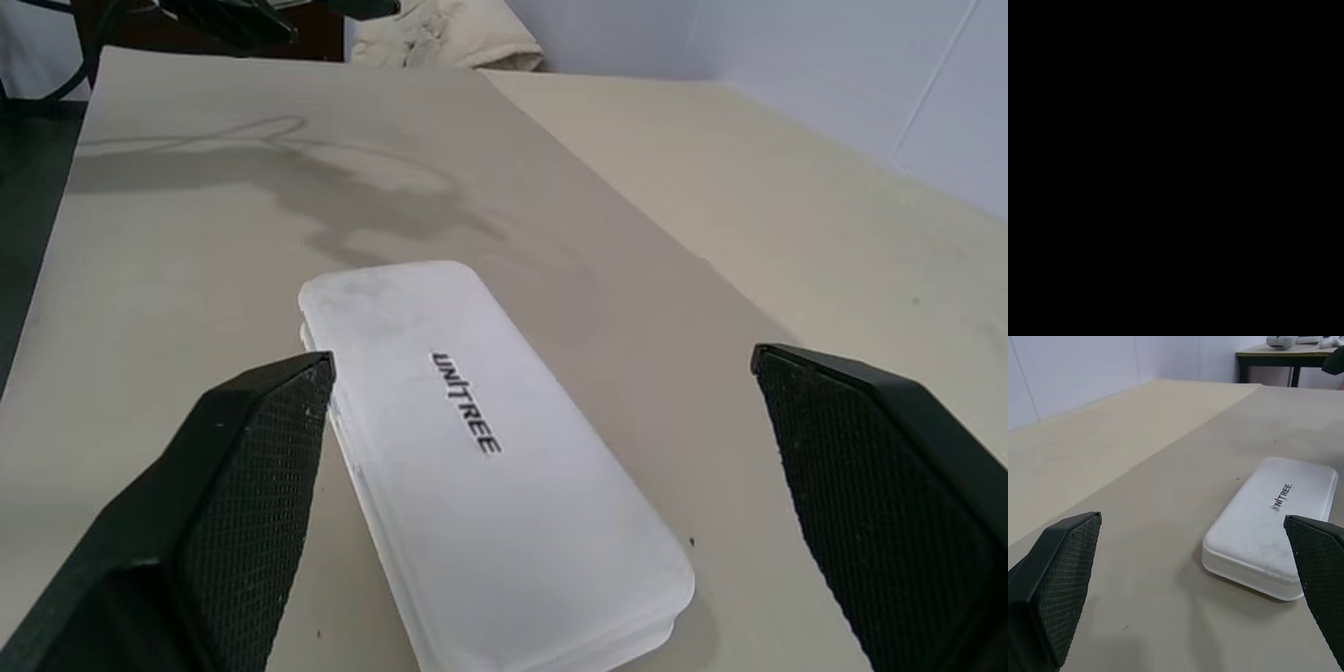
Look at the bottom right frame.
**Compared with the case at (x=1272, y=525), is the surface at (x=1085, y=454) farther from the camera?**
yes

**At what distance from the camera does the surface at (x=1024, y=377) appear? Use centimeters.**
The camera is 59.4 cm from the surface at (x=1024, y=377).

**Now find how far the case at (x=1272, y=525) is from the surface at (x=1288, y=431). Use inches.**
I get 12.0 in.

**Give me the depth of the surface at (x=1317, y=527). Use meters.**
0.084 m or so.

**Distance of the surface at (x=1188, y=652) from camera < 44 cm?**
yes

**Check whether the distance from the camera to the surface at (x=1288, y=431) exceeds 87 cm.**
no

